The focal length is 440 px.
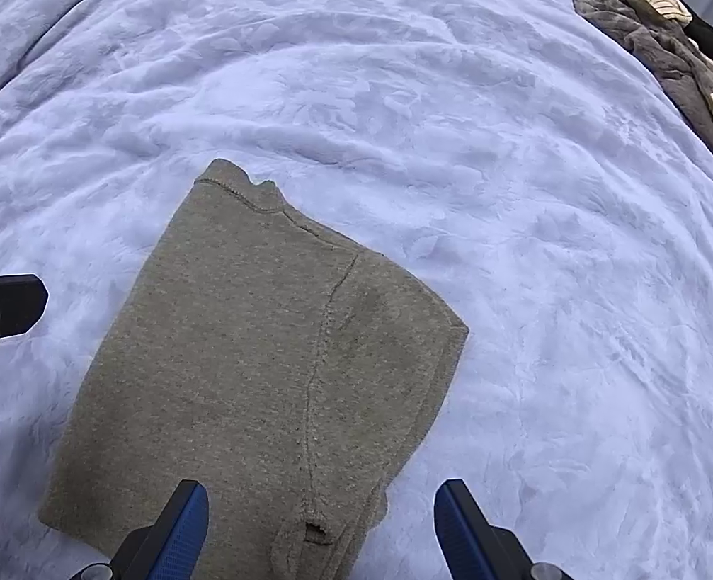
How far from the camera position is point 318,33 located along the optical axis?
439 mm

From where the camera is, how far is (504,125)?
391mm

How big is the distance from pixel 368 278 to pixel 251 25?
37.6 cm

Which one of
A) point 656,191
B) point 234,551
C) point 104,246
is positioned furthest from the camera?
point 656,191

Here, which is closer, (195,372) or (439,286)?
(195,372)

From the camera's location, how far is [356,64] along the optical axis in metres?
0.415

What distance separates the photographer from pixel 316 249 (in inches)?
12.74

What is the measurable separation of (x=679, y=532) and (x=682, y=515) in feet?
0.051

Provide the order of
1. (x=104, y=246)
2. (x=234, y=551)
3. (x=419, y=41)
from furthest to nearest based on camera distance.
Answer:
(x=419, y=41)
(x=104, y=246)
(x=234, y=551)

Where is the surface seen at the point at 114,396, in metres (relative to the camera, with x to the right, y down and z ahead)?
(-0.165, 0.067, 0.257)

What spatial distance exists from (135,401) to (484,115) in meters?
0.391

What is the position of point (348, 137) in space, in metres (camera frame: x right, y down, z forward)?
(-0.005, -0.137, 0.371)

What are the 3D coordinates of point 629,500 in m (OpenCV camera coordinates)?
(0.218, 0.148, 0.260)

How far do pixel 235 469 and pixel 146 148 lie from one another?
0.298 meters

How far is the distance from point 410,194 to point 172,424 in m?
0.250

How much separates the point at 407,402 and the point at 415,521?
0.256ft

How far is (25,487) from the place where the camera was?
8.71 inches

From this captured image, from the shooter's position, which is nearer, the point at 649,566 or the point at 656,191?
the point at 649,566

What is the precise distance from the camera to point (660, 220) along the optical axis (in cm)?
36.5

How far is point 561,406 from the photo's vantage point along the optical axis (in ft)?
0.942

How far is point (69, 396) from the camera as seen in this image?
258 mm

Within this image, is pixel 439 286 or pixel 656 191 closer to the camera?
pixel 439 286

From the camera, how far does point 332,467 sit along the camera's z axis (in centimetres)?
25.3
